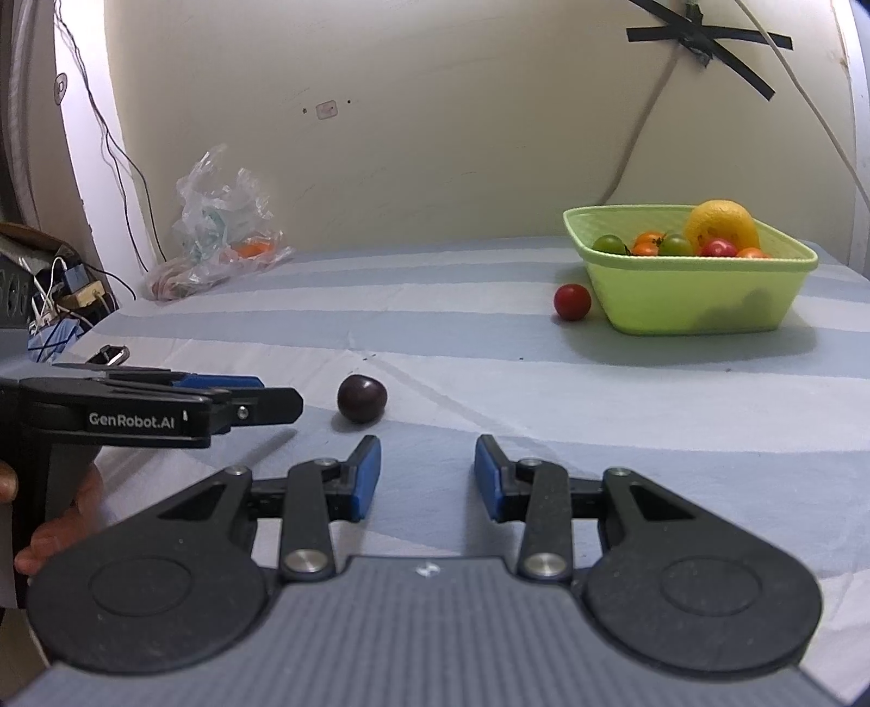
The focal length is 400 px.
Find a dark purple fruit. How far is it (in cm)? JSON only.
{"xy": [362, 399], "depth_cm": 20.2}
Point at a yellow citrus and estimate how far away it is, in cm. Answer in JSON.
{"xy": [722, 223], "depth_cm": 22.6}
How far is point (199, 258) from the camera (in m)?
0.583
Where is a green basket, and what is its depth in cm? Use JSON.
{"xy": [702, 297], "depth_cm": 19.0}
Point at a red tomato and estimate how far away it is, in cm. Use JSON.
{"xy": [572, 302], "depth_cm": 25.3}
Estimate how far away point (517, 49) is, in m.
0.385
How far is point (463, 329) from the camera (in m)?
0.279
